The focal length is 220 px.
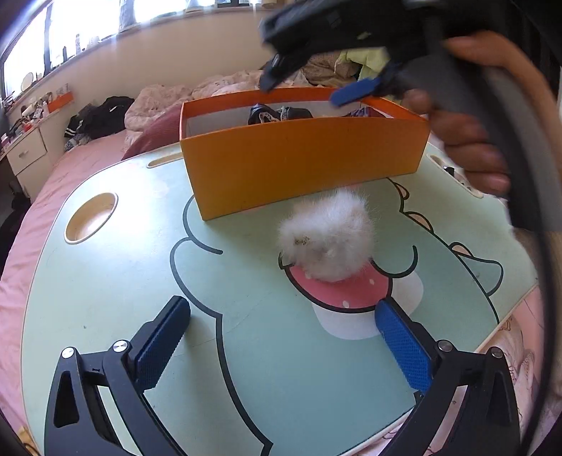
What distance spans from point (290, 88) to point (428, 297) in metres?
0.262

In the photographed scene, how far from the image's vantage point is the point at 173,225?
6.20 inches

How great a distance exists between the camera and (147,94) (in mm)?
795

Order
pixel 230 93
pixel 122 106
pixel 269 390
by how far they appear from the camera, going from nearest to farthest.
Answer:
pixel 269 390
pixel 230 93
pixel 122 106

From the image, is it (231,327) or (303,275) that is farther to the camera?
(303,275)

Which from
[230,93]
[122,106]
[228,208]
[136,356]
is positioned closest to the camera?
[136,356]

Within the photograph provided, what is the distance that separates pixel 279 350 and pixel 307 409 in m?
0.034

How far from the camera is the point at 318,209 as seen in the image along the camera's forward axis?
110 mm

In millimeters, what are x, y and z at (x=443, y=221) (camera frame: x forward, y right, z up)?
(164, 151, 7)

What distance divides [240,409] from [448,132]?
18.6 centimetres

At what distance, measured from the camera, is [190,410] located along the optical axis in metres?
0.071

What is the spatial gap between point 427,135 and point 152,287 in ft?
0.942

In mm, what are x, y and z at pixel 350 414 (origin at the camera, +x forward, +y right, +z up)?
(71, 33, -88)

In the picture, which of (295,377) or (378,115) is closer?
(295,377)

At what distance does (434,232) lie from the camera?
154 millimetres

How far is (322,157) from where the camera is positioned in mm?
167

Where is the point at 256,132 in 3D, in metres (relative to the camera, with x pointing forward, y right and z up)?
(0.131, -0.016, 0.062)

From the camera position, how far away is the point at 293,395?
80 mm

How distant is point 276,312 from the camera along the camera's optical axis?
0.366 ft

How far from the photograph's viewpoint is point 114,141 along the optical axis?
29.92 inches

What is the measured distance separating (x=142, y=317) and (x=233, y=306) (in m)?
0.058

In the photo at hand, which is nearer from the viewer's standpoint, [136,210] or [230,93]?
[136,210]

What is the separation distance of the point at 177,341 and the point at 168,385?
0.027 metres
